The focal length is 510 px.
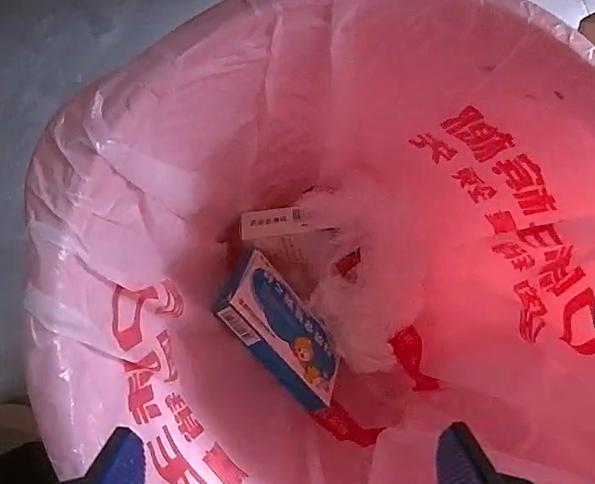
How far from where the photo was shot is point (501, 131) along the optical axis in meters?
0.228

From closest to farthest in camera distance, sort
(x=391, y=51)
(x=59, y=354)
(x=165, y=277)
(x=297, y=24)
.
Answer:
(x=59, y=354) < (x=297, y=24) < (x=391, y=51) < (x=165, y=277)

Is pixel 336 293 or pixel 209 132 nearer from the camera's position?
pixel 209 132

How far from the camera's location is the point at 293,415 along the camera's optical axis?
32.5 centimetres

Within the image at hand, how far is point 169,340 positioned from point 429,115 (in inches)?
6.54

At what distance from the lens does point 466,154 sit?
0.256 m

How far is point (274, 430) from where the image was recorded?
0.970 feet

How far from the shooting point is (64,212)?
141 millimetres

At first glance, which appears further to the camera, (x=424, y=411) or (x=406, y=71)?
(x=424, y=411)

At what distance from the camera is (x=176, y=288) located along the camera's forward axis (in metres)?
0.242

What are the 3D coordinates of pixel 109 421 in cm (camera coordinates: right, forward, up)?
(-6.5, 15.8, -6.0)

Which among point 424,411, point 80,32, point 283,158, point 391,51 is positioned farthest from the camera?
point 80,32

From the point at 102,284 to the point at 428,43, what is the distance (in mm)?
151

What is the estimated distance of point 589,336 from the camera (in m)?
0.219

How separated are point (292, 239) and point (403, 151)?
0.320ft

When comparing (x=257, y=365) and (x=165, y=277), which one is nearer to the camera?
(x=165, y=277)

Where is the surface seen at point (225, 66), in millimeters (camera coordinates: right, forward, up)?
(-24, 165, 60)

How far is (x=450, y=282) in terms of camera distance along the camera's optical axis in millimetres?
323

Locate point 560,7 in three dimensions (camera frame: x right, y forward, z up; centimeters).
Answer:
(29.1, 47.3, 27.3)

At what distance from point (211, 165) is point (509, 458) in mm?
206

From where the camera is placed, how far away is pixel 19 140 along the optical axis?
41.2 cm

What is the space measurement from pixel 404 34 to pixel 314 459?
231 mm

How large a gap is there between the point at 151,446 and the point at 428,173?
207 mm
